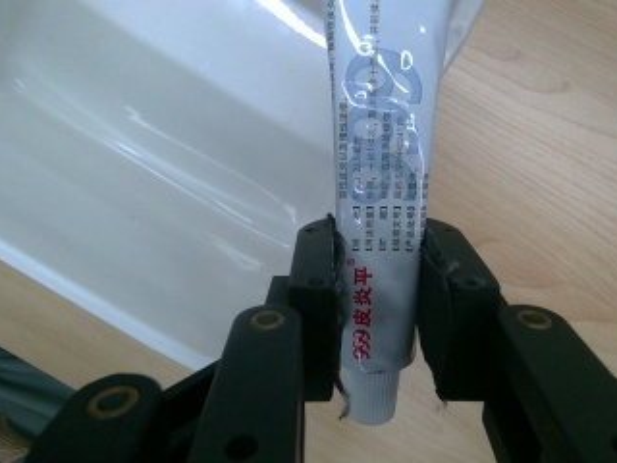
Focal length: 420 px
How far is the tube at (378, 182) from where the picture was taken? Reply in plain English. Answer: The depth is 8.6 cm.
Along the viewing direction, how far away is the surface at (375, 126)? Reply in plain English. Answer: Maybe 8.3 cm.
Determine the distance from the tube at (378, 182) to the surface at (10, 373). Reply in plain English. Answer: Around 50.7 cm.
how far away is the surface at (284, 290) from the surface at (604, 78)
Reply in plain English. Answer: It's about 24.1 cm.
In terms of depth, which comes first from the camera: the surface at (10, 373) or the surface at (66, 257)? Reply in plain English. Answer: It's the surface at (66, 257).
Can you tell how far the surface at (218, 259) is from the camera? Reply in plain English. Answer: Its depth is about 26.2 cm.
